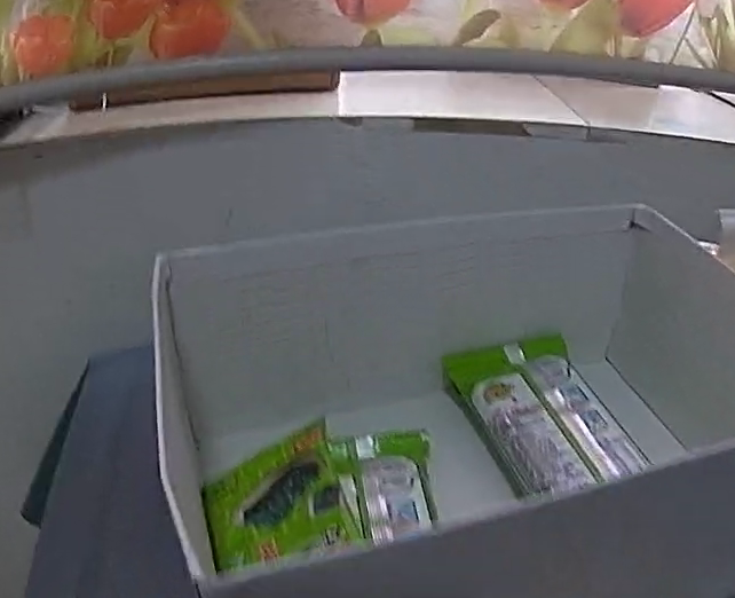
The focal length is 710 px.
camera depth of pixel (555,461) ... 334 millimetres
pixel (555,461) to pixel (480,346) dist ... 106 millimetres
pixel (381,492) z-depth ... 338 millimetres
